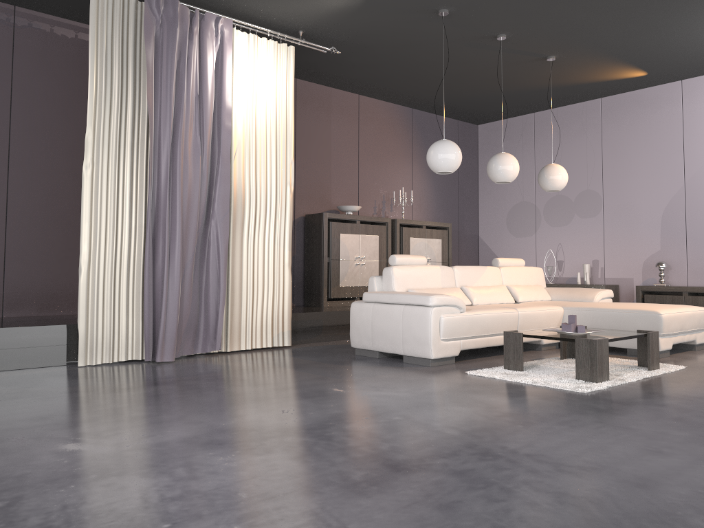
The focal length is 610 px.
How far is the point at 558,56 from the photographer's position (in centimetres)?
649

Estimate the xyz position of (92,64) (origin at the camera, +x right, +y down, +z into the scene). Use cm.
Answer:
(-195, -127, 457)

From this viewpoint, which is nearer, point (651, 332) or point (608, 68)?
point (651, 332)

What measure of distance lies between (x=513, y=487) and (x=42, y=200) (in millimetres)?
4841

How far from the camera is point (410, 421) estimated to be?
2.86 metres

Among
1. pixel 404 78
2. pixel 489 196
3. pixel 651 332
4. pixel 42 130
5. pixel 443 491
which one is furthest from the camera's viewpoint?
pixel 489 196

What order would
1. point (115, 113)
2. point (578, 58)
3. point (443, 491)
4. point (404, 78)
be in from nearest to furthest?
1. point (443, 491)
2. point (115, 113)
3. point (578, 58)
4. point (404, 78)

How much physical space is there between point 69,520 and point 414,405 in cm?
187

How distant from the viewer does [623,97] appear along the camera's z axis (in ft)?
25.5

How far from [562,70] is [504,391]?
459cm

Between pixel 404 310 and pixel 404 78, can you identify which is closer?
pixel 404 310

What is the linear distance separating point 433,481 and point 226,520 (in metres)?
0.71

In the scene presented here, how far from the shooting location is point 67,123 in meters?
5.55

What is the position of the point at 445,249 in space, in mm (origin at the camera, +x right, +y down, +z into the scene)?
(1265, 217, 8268)

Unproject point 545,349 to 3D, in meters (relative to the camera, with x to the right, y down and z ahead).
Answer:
(1.76, 1.05, 5.52)

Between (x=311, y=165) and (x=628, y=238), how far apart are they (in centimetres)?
407

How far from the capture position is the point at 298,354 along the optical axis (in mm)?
5165

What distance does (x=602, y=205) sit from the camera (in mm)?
7932

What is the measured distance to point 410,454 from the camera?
2.34 metres

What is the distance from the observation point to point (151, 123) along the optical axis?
4.71 metres

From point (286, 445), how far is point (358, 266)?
4809 mm

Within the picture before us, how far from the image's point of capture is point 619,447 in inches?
96.4

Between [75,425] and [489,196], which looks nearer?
[75,425]
